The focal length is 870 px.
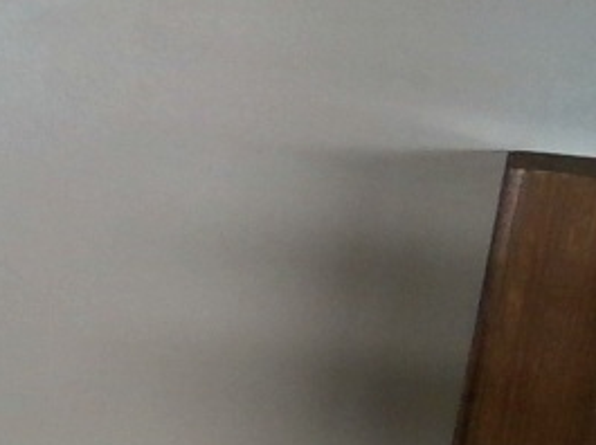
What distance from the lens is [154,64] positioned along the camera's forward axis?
605 millimetres

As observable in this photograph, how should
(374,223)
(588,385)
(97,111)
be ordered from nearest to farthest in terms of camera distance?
(588,385) → (97,111) → (374,223)

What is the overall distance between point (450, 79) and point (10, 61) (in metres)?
0.31

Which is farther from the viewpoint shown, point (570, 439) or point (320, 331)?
point (320, 331)

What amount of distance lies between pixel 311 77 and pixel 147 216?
15.2 centimetres

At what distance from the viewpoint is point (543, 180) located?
1.962ft

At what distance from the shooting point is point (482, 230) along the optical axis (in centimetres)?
65.5

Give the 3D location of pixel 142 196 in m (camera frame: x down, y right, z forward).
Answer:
(-0.018, -0.111, 0.614)

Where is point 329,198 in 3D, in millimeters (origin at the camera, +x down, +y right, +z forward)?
(-17, 21, 635)

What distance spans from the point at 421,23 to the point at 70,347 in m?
0.34

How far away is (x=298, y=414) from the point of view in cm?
65.0

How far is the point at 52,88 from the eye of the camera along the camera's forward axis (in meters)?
0.59

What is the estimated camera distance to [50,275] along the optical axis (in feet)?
2.00

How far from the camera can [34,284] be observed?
60.9 centimetres

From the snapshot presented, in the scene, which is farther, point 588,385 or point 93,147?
point 93,147

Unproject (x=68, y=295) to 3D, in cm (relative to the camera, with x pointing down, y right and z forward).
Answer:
(5.3, -16.6, 61.3)

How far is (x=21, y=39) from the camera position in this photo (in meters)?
0.59

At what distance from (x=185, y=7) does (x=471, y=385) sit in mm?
341

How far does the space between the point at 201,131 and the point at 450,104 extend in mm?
179

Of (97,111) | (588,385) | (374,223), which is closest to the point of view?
(588,385)

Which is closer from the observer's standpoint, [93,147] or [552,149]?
[93,147]

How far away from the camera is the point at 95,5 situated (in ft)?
1.95
